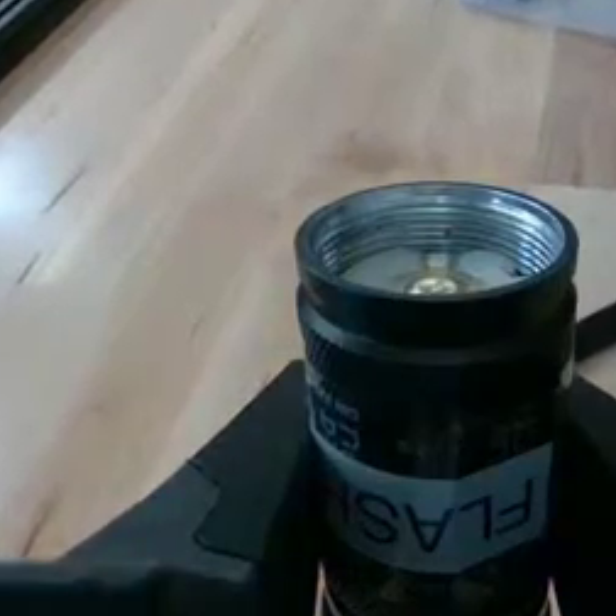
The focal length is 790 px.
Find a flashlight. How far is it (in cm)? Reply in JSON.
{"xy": [433, 389], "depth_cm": 6.9}
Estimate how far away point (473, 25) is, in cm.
37.7
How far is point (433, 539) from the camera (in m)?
0.075
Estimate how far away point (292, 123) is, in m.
0.335
